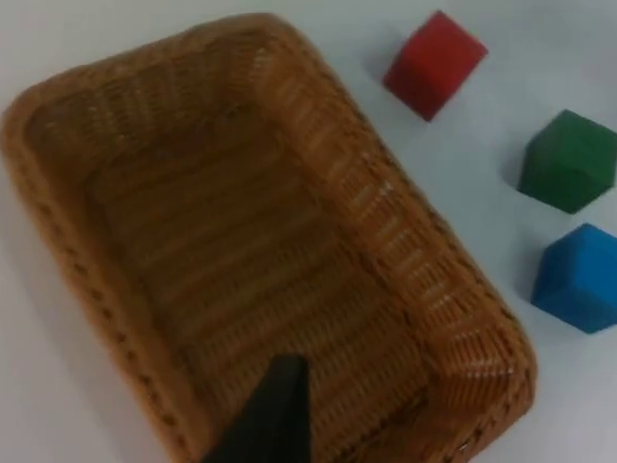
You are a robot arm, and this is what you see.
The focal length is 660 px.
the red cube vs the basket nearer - the basket
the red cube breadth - 2.7 in
